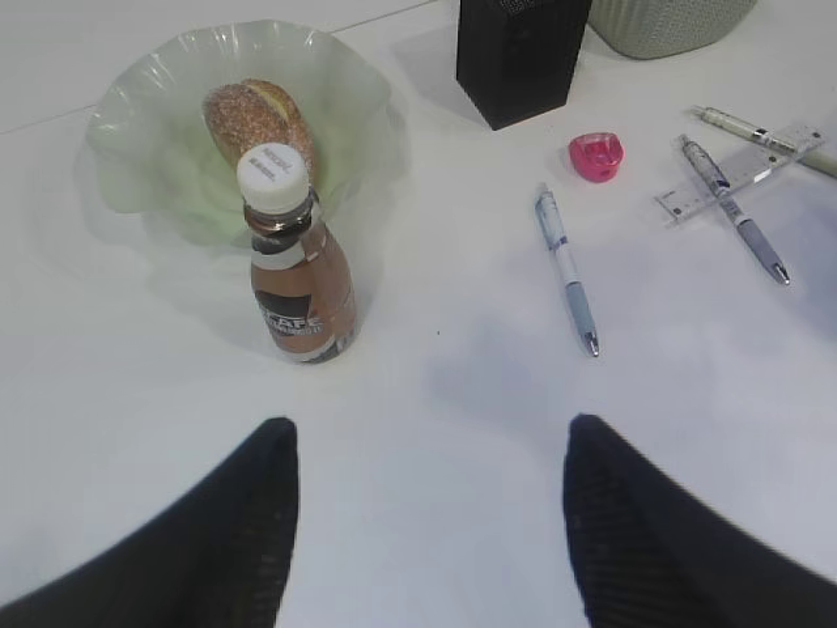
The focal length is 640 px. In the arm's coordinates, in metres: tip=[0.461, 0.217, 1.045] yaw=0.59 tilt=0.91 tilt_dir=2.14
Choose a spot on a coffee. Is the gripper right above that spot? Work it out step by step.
Coffee: pixel (294, 270)
Going straight down, the gripper lands at: (409, 606)
Error right in the picture: about -0.066 m
Error up in the picture: about 0.150 m
Picture right, in the arm's axes = (cos(yaw), sin(yaw)) = (cos(0.59), sin(0.59)) = (0.831, 0.556)
Picture up, in the arm's axes = (-sin(yaw), cos(yaw)) = (-0.556, 0.831)
Move = error right * picture right + error up * picture up = -0.066 * (0.831, 0.556) + 0.150 * (-0.556, 0.831) = (-0.138, 0.088) m
New position = tip + move = (0.461, 0.217) + (-0.138, 0.088) = (0.323, 0.305) m
Length of the move = sqrt((-0.138)^2 + 0.088^2) = 0.164 m
Lined up (within 0.02 m)? 0.164 >= 0.02, so no
